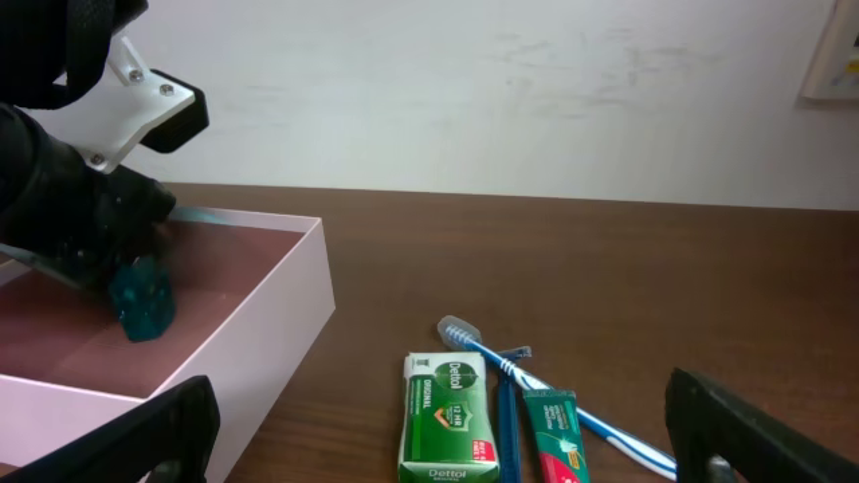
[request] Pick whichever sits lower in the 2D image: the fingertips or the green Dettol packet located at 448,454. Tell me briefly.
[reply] The green Dettol packet located at 448,454 is lower in the 2D image.
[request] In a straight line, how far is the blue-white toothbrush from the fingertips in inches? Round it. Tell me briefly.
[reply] The blue-white toothbrush sits 10 inches from the gripper's fingertips.
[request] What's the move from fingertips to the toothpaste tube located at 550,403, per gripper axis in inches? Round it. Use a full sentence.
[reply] Reaching the toothpaste tube located at 550,403 means the fingers travel 3 inches right, 6 inches down and 6 inches forward.
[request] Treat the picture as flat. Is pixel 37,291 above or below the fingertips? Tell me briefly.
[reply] In the picture, pixel 37,291 is above the fingertips.
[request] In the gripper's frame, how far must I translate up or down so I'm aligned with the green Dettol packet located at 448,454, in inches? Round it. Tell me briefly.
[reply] Move 5 inches down.
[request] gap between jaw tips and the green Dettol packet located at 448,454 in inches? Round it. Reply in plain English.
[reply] Distance from the fingertips to the green Dettol packet located at 448,454: 6 inches.
